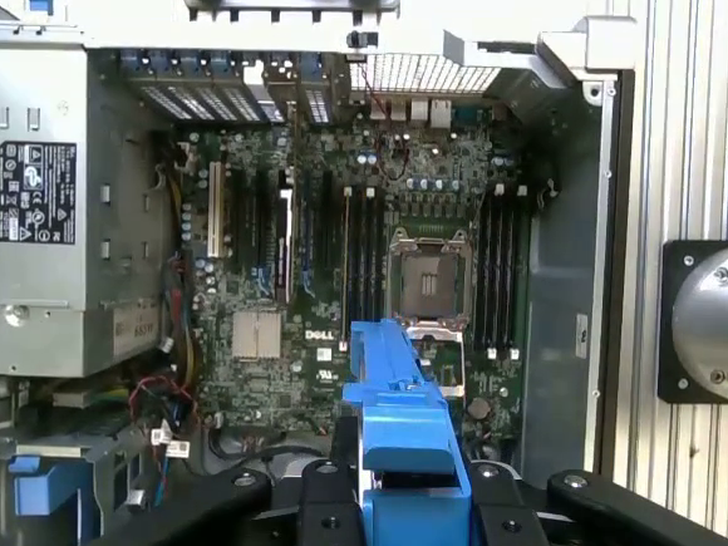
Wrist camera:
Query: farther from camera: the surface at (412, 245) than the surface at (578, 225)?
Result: Yes.
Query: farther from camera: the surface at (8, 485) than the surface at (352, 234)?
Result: No.
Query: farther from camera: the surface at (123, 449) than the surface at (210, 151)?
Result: No.
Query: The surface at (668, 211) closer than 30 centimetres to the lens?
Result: No.
